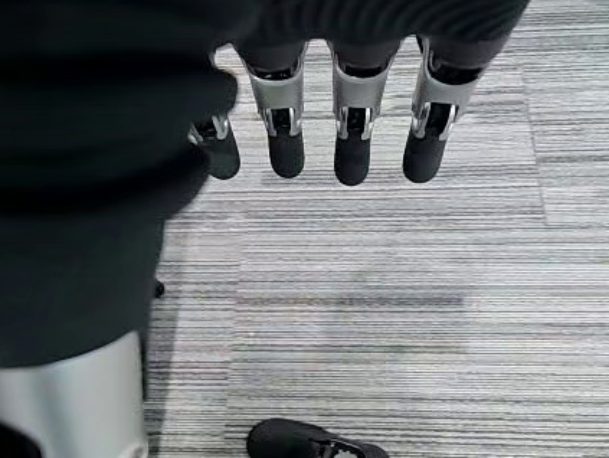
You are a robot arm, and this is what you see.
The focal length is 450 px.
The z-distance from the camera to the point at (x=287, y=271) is 0.661 metres.
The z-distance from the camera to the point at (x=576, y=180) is 0.664 metres.
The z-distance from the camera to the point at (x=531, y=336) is 0.578 metres.
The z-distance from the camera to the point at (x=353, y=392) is 0.575 metres.
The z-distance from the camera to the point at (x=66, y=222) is 0.054 metres.
